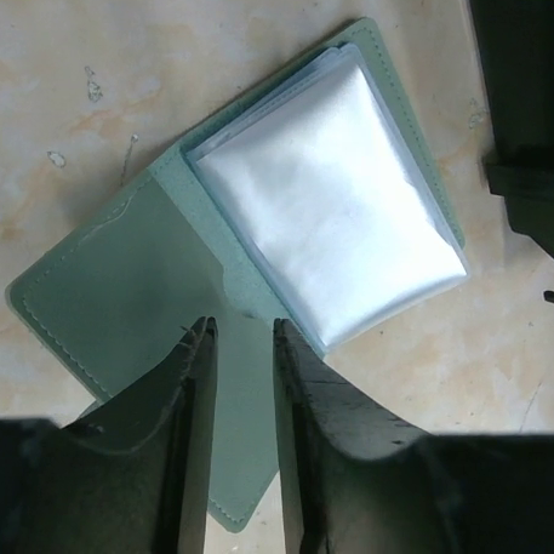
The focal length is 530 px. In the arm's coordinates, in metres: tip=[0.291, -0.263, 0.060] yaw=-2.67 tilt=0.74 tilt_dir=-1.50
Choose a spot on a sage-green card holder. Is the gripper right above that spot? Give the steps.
Sage-green card holder: pixel (147, 269)
Spot straight below the gripper: (219, 309)
Gap right in the picture ≈ -0.024 m
Gap up in the picture ≈ 0.016 m
Picture right, in the arm's axes = (cos(yaw), sin(yaw)) = (cos(-2.67), sin(-2.67)) = (-0.891, -0.454)
Picture up, in the arm's axes = (-sin(yaw), cos(yaw)) = (0.454, -0.891)
Move = gap right × picture right + gap up × picture up = -0.024 × (-0.891, -0.454) + 0.016 × (0.454, -0.891) = (0.029, -0.003) m
Target = tip + move = (0.291, -0.263) + (0.029, -0.003) = (0.320, -0.266) m
Distance to move = √(0.029² + (-0.003)²) = 0.029 m
Lined up (within 0.02 m)? 0.029 ≥ 0.02, so no
